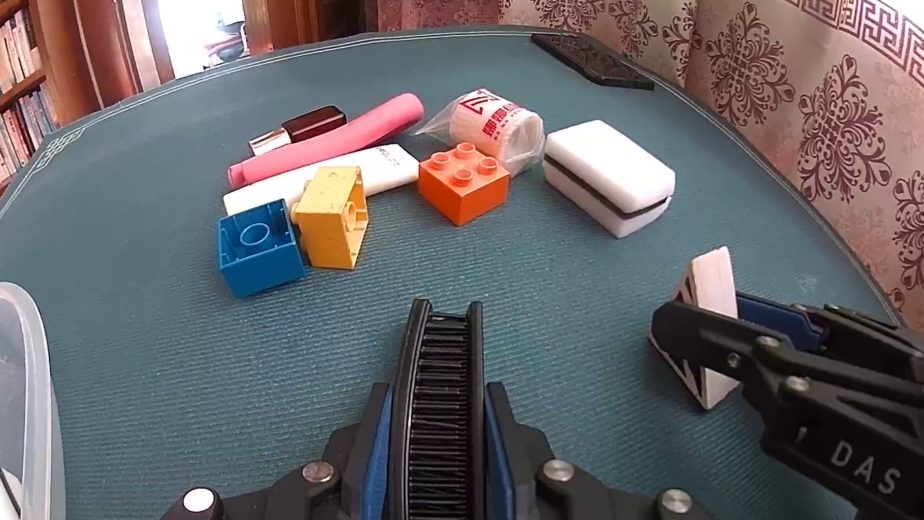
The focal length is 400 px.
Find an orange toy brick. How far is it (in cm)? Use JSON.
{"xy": [463, 182], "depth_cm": 16.5}
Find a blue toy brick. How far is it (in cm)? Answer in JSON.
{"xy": [260, 256], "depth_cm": 13.6}
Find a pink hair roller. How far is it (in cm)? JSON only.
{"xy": [402, 111], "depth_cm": 19.9}
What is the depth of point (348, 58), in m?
0.345
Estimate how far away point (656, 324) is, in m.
0.126
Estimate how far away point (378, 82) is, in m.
0.297
